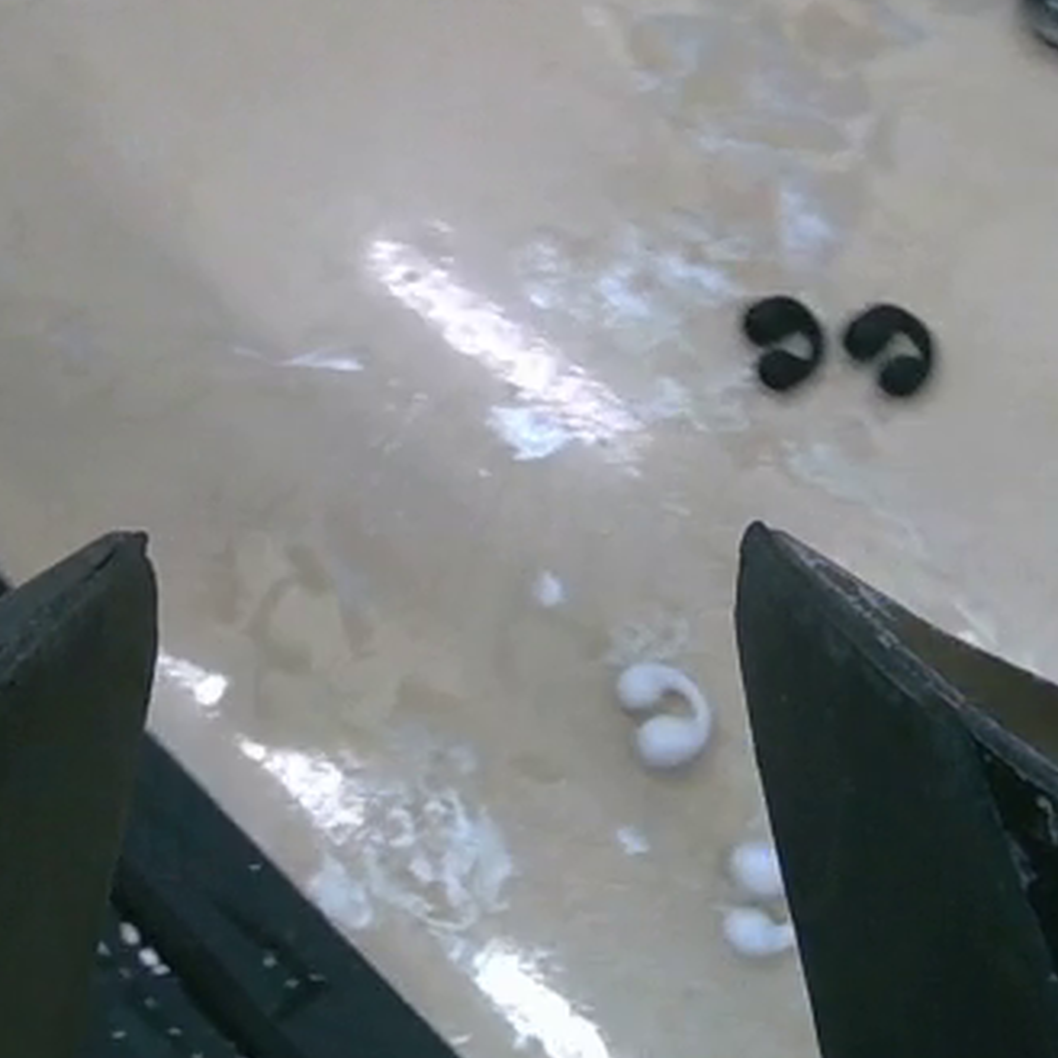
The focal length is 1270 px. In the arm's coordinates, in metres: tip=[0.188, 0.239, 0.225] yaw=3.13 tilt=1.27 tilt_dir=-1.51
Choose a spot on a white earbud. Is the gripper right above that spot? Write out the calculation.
White earbud: pixel (667, 738)
Where the gripper would land: (637, 759)
Error right in the picture ≈ 0.010 m
Error up in the picture ≈ 0.003 m
Picture right, in the arm's axes = (cos(yaw), sin(yaw)) = (cos(3.13), sin(3.13)) = (-1.000, 0.012)
Picture up, in the arm's axes = (-sin(yaw), cos(yaw)) = (-0.012, -1.000)
Move = error right × picture right + error up × picture up = 0.010 × (-1.000, 0.012) + 0.003 × (-0.012, -1.000) = (-0.010, -0.003) m
New position = tip + move = (0.188, 0.239) + (-0.010, -0.003) = (0.178, 0.236) m
Distance to move = √((-0.010)² + (-0.003)²) = 0.010 m
Lined up (within 0.02 m)? 0.010 < 0.02, so yes
